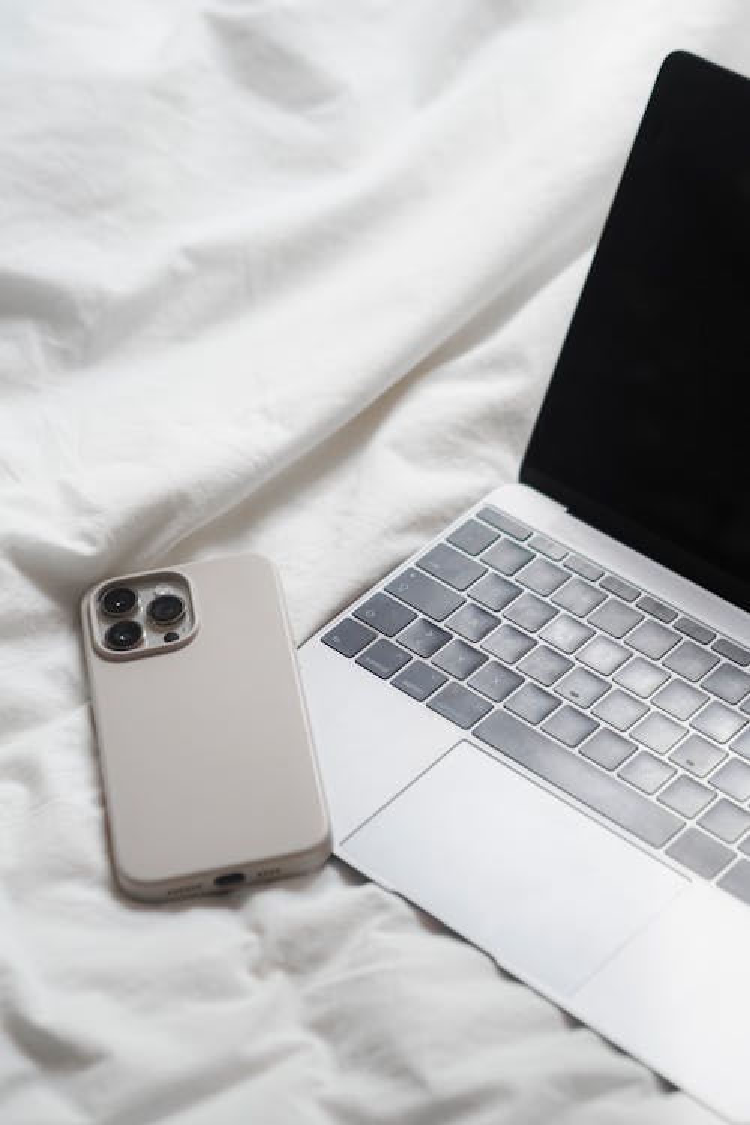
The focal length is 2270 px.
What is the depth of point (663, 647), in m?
0.93
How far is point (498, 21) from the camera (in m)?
1.13
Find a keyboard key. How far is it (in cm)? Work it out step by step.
Location: (578, 779)
Edge pixels: (483, 722), (672, 834)
Apparent size = sqrt((672 - 483)^2 + (834 - 722)^2) = 220 px
Physical size ≈ 8.5 cm
Depth = focal length * physical size / apparent size = 2270 * 8.5 / 220 = 87.7 cm
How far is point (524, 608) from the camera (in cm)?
94.3
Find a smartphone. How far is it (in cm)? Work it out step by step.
Location: (203, 729)
Edge pixels: (176, 567), (227, 888)
Apparent size = sqrt((227 - 176)^2 + (888 - 567)^2) = 325 px
Physical size ≈ 12.4 cm
Depth = focal length * physical size / apparent size = 2270 * 12.4 / 325 = 86.6 cm
